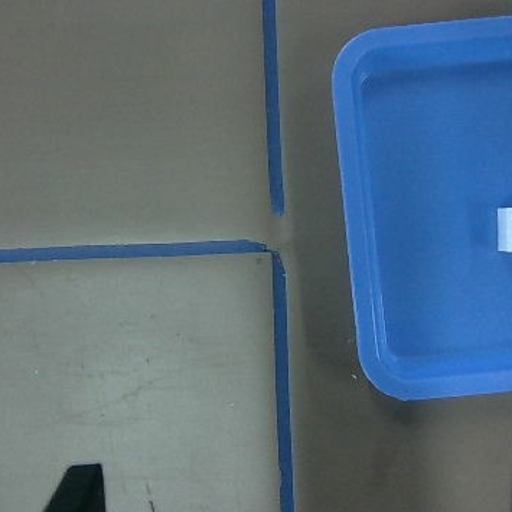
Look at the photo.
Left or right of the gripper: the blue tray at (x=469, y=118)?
right
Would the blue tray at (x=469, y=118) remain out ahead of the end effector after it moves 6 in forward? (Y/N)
Y
